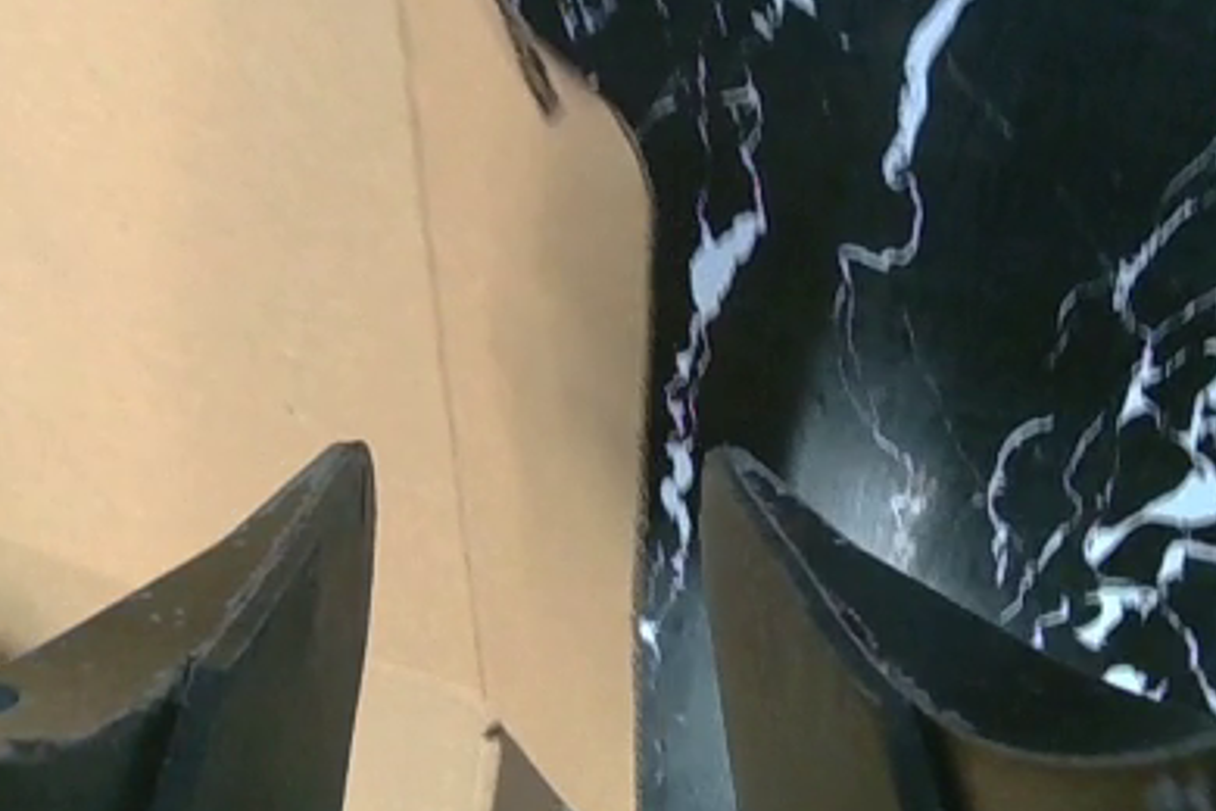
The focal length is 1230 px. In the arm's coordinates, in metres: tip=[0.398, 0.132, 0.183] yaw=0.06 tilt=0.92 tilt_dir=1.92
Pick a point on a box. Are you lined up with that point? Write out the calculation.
Box: pixel (54, 132)
Where the gripper would land if lowered vertically: (778, 378)
Gap right in the image ≈ -0.101 m
Gap up in the image ≈ 0.049 m
Image right, in the arm's axes = (cos(yaw), sin(yaw)) = (cos(0.06), sin(0.06)) = (0.998, 0.060)
Image up, in the arm's axes = (-sin(yaw), cos(yaw)) = (-0.060, 0.998)
Move = gap right · image right + gap up · image up = -0.101 · (0.998, 0.060) + 0.049 · (-0.060, 0.998) = (-0.104, 0.043) m
New position = tip + move = (0.398, 0.132) + (-0.104, 0.043) = (0.294, 0.175) m
Length of the move = √((-0.104)² + 0.043²) = 0.113 m
Lined up (within 0.02 m)? 0.113 ≥ 0.02, so no
